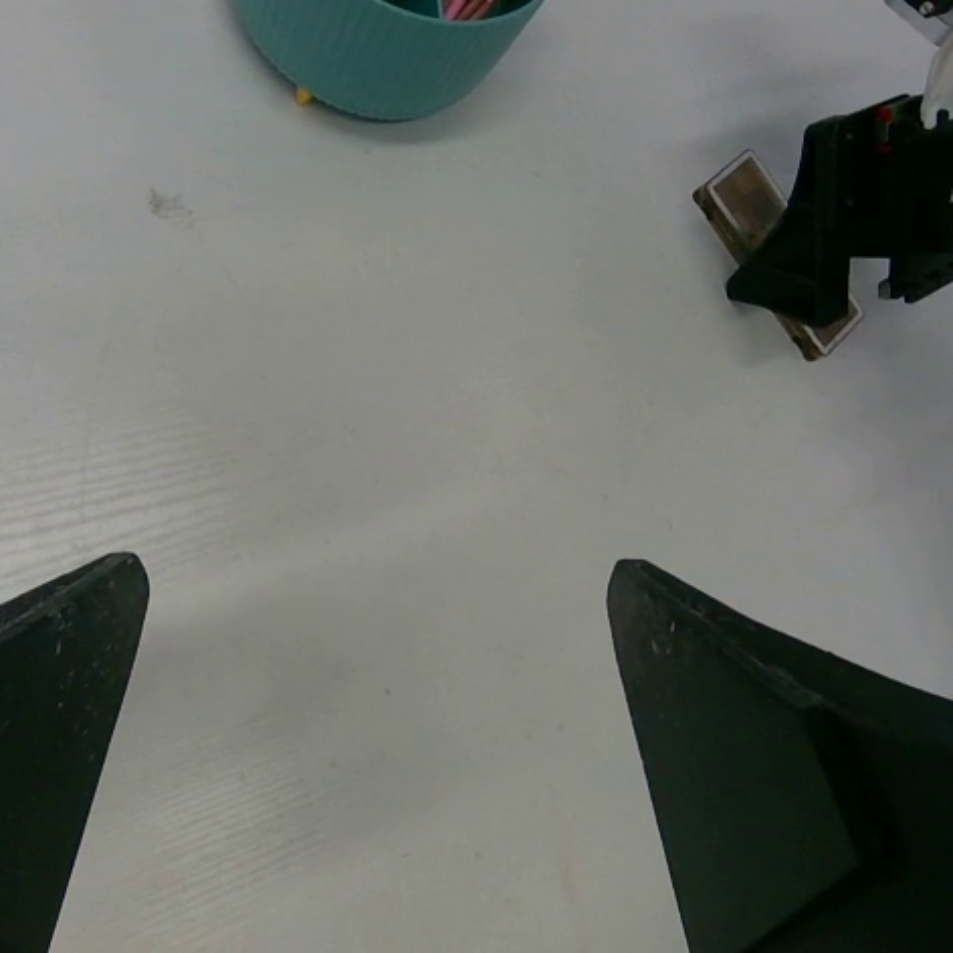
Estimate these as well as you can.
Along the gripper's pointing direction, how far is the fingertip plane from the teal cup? about 27.2 cm
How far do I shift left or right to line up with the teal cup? 0.9 cm to the left
